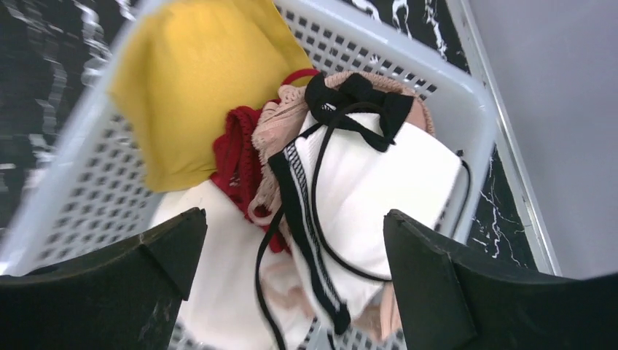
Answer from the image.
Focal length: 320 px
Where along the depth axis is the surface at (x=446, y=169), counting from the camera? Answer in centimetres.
22.8
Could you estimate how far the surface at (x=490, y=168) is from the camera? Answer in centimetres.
35.5
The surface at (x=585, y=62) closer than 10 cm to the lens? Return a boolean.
False
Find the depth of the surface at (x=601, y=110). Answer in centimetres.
30.2
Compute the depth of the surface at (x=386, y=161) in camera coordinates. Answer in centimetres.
20.7
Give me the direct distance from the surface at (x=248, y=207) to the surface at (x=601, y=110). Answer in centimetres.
34.5
